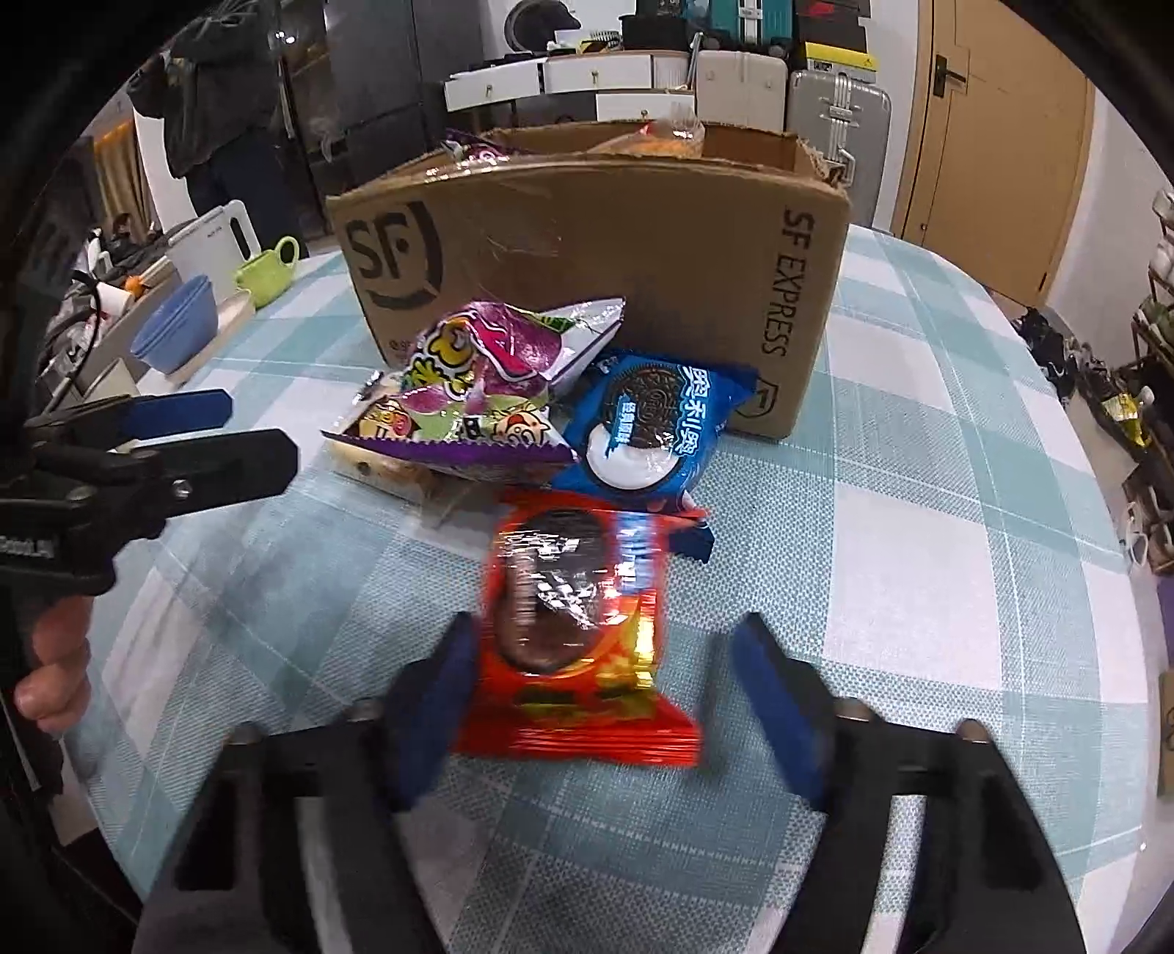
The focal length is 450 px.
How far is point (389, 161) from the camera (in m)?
1.381
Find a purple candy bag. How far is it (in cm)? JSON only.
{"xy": [478, 368], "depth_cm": 11.9}
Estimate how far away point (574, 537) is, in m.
0.115
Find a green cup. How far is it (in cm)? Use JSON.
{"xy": [268, 268], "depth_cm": 52.9}
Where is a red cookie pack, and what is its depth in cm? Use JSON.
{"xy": [573, 632], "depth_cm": 10.3}
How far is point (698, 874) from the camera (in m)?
0.085
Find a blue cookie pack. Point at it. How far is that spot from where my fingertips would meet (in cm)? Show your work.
Where the fingertips would meet: at (612, 633), depth ≈ 12.9 cm
Blue cookie pack: at (646, 426), depth ≈ 13.6 cm
Forward = object depth - fingertip depth = 13.6 - 12.9 = 0.7 cm
Right of the fingertips ≈ 1.0 cm
Down from the fingertips ≈ -6.2 cm
Total distance = √(forward² + right² + down²) = √(0.7² + 1.0² + (-6.2)²) = 6.3 cm
